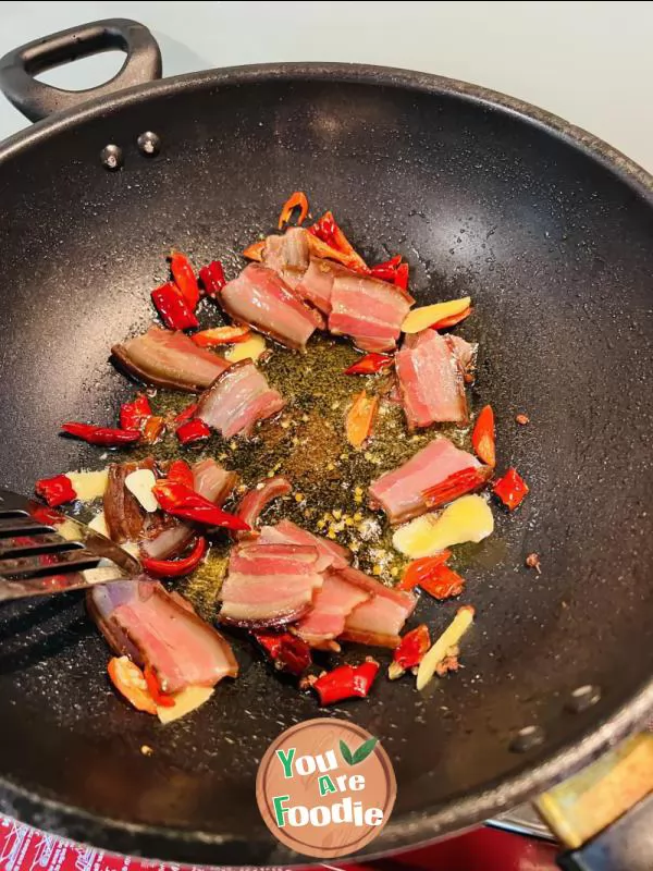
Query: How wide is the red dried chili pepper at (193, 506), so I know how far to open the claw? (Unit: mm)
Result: It's about 13 millimetres across.
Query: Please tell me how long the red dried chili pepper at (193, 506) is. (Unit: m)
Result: 0.046 metres, roughly.
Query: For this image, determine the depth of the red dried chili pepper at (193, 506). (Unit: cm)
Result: Close to 43.6 centimetres.
